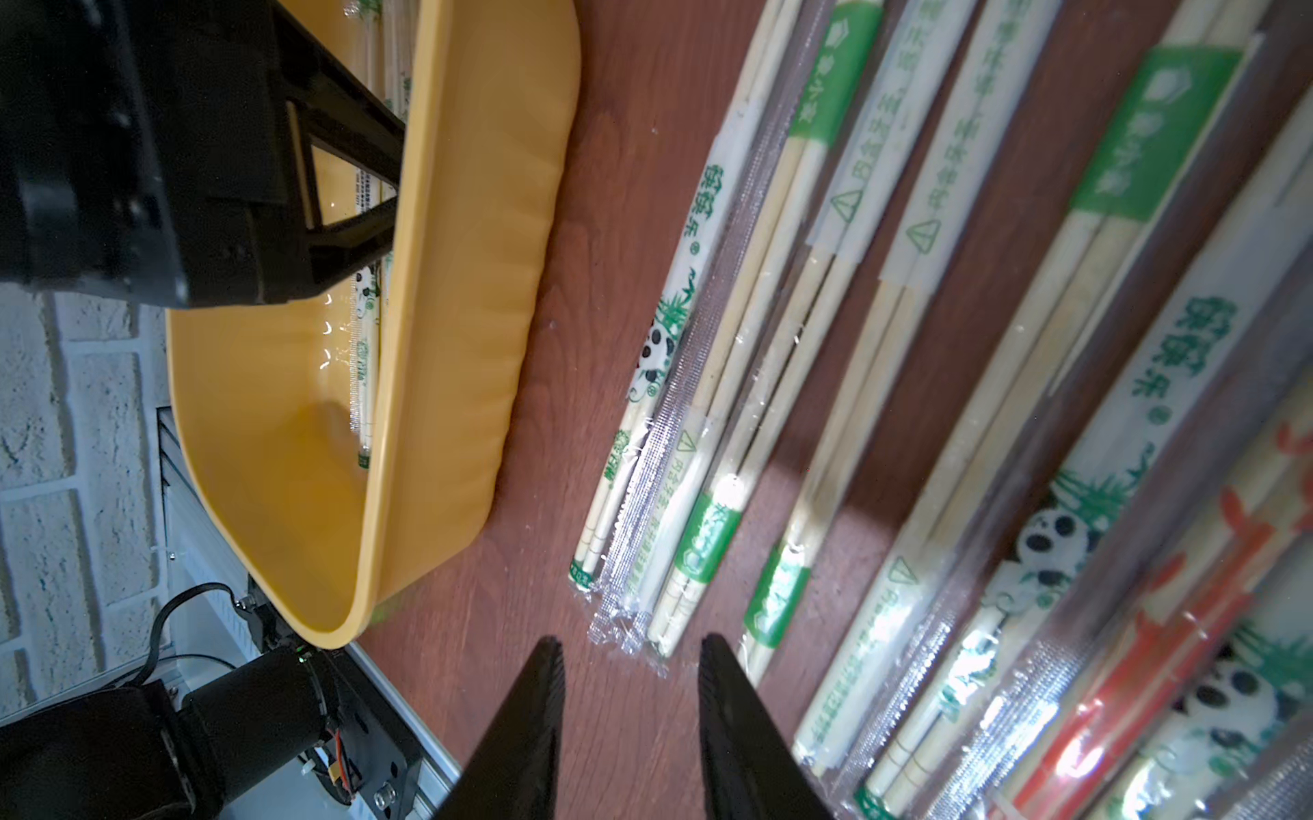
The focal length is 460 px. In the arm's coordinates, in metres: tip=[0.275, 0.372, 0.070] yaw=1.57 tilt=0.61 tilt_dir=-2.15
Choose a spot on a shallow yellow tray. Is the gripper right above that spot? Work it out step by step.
Shallow yellow tray: at (334, 531)
Where the gripper would land: (736, 557)
Offset right in the image ≈ -0.184 m
Offset up in the image ≈ -0.022 m (as if seen from straight overhead; perspective puts the point's pixel above the landing spot)
Image right, in the arm's axes = (cos(yaw), sin(yaw)) = (cos(1.57), sin(1.57)) = (0.001, 1.000)
Image up, in the arm's axes = (-sin(yaw), cos(yaw)) = (-1.000, 0.001)
Move = offset right × image right + offset up × image up = -0.184 × (0.001, 1.000) + (-0.022) × (-1.000, 0.001) = (0.022, -0.184) m
Goal = tip + move = (0.275, 0.372) + (0.022, -0.184) = (0.297, 0.188) m
Length of the move = √(0.022² + (-0.184)²) = 0.185 m
Lined up (within 0.02 m)? 0.185 ≥ 0.02, so no
